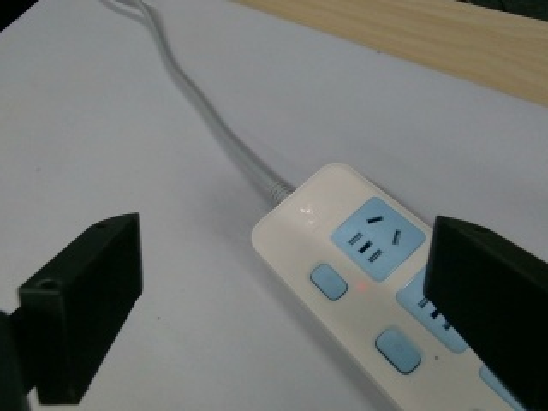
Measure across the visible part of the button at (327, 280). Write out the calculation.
Physical size ≈ 1.9 cm
Opposite edges: (314, 268), (342, 295)
Apparent size = √((342 − 314)² + (295 − 268)²) = 39 px
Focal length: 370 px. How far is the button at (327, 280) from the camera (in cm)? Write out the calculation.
Distance = focal length × physical size ÷ apparent size = 370 × 1.9 ÷ 39 = 18.0 cm
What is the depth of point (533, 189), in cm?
20.4
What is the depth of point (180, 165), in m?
0.28
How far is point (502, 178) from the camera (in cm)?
21.1
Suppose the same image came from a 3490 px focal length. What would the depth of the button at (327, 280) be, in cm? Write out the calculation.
Distance = focal length × physical size ÷ apparent size = 3490 × 1.9 ÷ 39 = 170.0 cm
